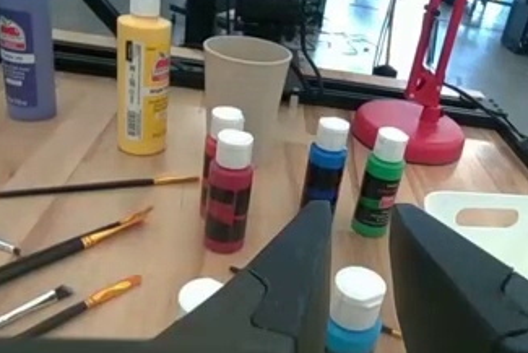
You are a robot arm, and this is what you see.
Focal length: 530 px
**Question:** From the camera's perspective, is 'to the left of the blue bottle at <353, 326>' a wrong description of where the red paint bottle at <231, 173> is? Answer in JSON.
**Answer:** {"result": "no"}

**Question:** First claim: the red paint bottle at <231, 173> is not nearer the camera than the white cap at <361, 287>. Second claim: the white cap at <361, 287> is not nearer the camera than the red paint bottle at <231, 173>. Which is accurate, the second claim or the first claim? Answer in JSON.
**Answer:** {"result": "the first claim"}

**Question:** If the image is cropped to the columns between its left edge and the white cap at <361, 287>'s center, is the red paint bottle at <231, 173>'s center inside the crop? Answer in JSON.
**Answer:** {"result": "yes"}

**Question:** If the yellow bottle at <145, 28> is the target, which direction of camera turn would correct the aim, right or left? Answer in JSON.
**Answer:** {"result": "left"}

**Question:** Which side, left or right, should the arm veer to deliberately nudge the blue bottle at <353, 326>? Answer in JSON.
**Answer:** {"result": "right"}

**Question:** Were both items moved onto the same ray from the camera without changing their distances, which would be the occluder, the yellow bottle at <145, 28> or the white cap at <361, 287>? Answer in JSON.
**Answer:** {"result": "the white cap"}

